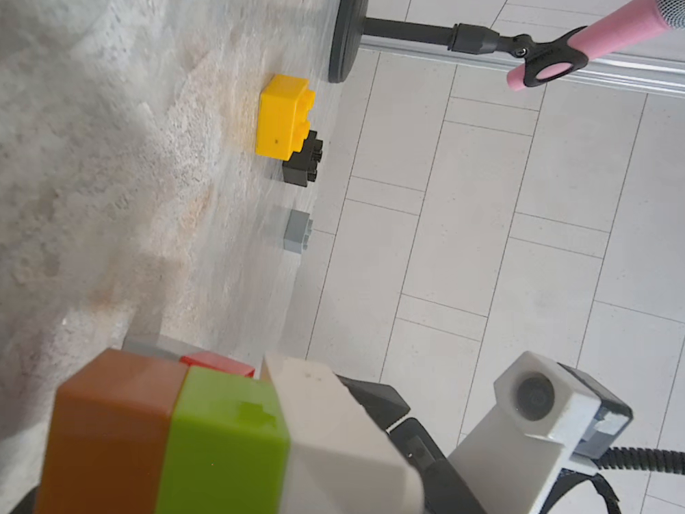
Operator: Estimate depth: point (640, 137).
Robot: about 81 centimetres
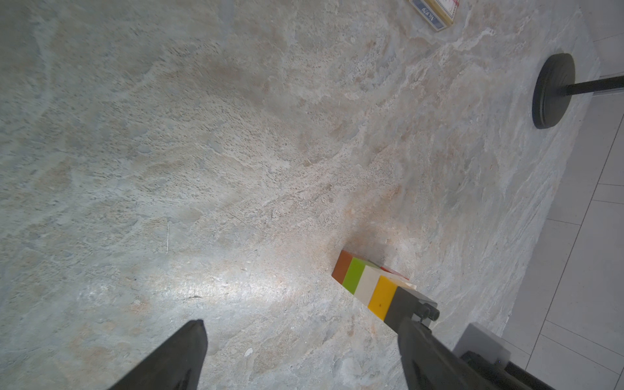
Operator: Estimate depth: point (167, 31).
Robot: about 14 centimetres
